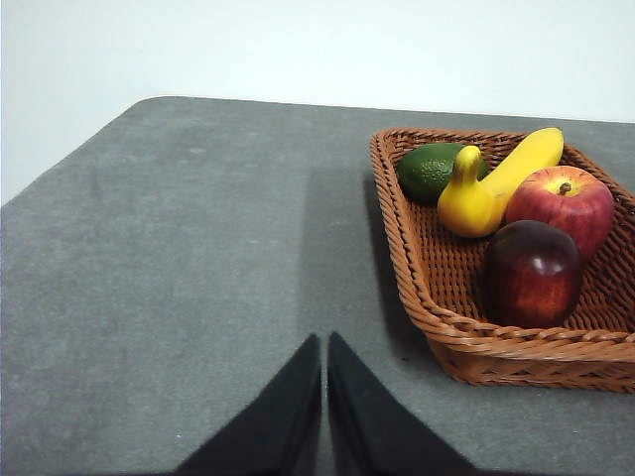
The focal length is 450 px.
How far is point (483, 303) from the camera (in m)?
0.31
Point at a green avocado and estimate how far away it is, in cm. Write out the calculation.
Position in the image: (429, 169)
Edges: (409, 198), (437, 143)
Size in pixels = √((437 - 409)² + (198 - 143)²) = 62 px
Actual size ≈ 5.6 cm
Distance = focal length × actual size / size in pixels = 450 × 5.6 / 62 = 40.6 cm
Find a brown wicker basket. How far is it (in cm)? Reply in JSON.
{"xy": [466, 342], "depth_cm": 21.4}
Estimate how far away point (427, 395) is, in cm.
25.3
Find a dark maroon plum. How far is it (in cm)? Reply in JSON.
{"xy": [533, 273], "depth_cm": 26.0}
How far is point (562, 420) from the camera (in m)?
0.24
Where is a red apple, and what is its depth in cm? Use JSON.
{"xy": [565, 203], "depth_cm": 30.8}
